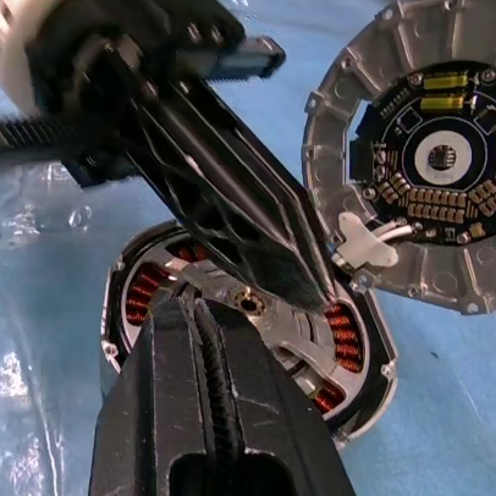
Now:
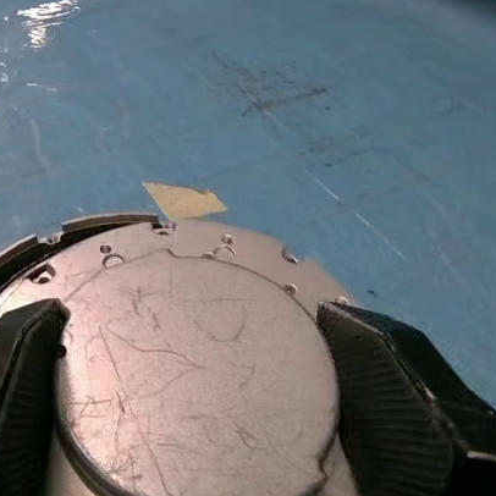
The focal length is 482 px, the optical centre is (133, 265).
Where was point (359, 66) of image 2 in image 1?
hidden
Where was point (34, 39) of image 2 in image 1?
hidden
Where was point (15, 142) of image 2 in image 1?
hidden
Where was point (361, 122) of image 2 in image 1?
hidden
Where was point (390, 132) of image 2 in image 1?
out of view
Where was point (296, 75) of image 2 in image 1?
hidden
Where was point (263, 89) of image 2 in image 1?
hidden
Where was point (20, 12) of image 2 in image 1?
hidden
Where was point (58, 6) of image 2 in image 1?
hidden
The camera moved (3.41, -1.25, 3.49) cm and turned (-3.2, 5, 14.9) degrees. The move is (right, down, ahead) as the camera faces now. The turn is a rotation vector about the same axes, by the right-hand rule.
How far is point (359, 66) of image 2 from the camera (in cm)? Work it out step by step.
Same point in image 1: hidden, so can't triangulate
Depth by eye ~ 27.4 cm
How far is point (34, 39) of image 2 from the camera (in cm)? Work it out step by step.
Same point in image 1: hidden, so can't triangulate
Depth by eye ~ 31.5 cm
